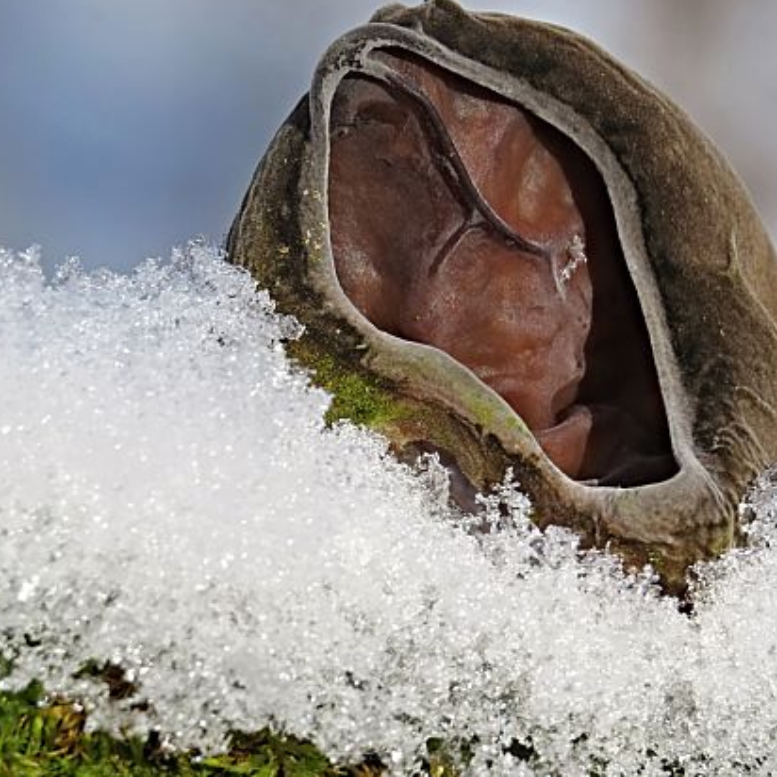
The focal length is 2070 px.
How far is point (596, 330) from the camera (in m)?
0.136
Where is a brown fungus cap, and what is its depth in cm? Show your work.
Pixel: (534, 280)
Opposite edges: (314, 82), (755, 472)
Size in pixels = √((755 - 314)² + (472 - 82)²) = 589 px
True size ≈ 3.7 cm
Depth = focal length × true size / size in pixels = 2070 × 3.7 / 589 = 13.0 cm
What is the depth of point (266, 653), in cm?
10.7
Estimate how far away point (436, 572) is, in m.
0.112
